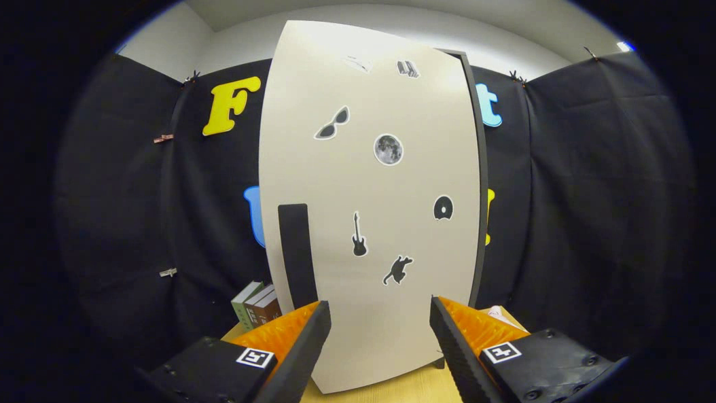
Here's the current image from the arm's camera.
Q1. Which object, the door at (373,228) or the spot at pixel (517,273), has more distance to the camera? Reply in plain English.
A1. In this photo, of the door at (373,228) and the spot at pixel (517,273), the more distant one is the spot at pixel (517,273).

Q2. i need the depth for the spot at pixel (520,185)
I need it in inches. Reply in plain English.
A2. Along the camera's viewing axis, the spot at pixel (520,185) is 35.4 inches out.

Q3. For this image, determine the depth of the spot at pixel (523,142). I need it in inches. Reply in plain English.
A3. Looking through the camera, the spot at pixel (523,142) is about 34.5 inches away.

